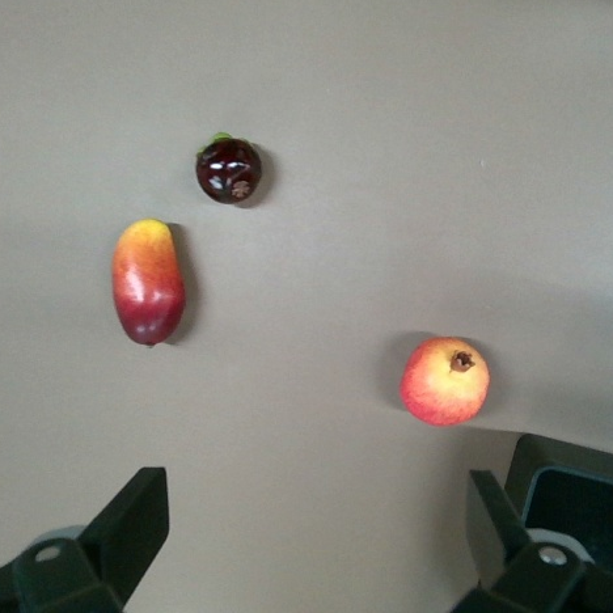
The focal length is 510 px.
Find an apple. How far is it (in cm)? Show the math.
Pixel: (444, 383)
Endpoints: (431, 423), (459, 339)
Span in the image = sqrt((459 - 431)^2 + (423 - 339)^2) = 89 px
Actual span: about 7.5 cm
Depth = focal length * actual span / span in the image = 510 * 7.5 / 89 = 43.0 cm
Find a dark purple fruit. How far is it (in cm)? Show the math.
Pixel: (229, 168)
Endpoints: (205, 192), (252, 146)
Span in the image = sqrt((252 - 205)^2 + (192 - 146)^2) = 66 px
Actual span: about 6.0 cm
Depth = focal length * actual span / span in the image = 510 * 6.0 / 66 = 46.4 cm
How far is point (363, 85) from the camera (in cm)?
48.1
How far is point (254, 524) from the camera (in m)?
0.54
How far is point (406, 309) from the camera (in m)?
0.49
